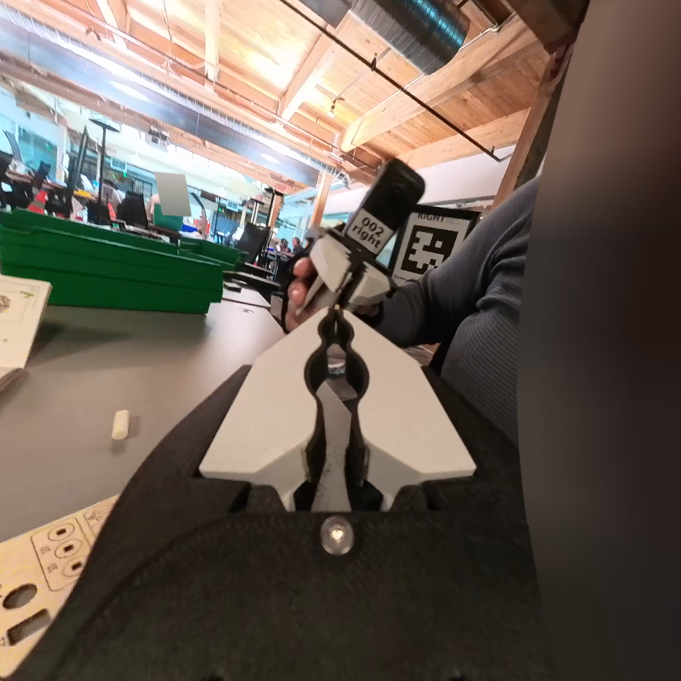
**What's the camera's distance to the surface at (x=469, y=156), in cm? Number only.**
432

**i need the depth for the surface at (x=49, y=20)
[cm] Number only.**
371

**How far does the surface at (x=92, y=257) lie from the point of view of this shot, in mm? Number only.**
400

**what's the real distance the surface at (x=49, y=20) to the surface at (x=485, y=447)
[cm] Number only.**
672

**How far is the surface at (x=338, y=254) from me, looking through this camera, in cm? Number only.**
18

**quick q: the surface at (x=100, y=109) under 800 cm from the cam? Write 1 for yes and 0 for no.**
1

